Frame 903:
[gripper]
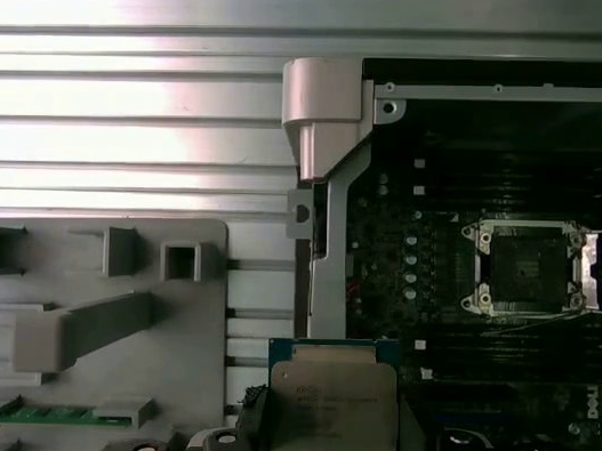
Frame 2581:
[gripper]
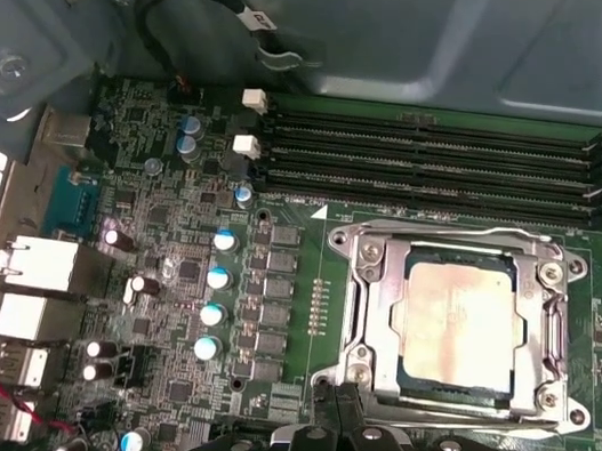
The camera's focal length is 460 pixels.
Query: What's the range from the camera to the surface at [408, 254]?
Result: 175 mm
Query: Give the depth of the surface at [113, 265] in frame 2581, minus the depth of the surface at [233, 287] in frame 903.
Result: -194 mm
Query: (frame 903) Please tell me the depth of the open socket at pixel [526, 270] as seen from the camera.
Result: 345 mm
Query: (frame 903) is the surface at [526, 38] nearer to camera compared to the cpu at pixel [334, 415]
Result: no
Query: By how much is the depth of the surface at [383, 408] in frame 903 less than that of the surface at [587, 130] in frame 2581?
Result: 39 mm
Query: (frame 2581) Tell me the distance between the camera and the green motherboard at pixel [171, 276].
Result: 181 mm
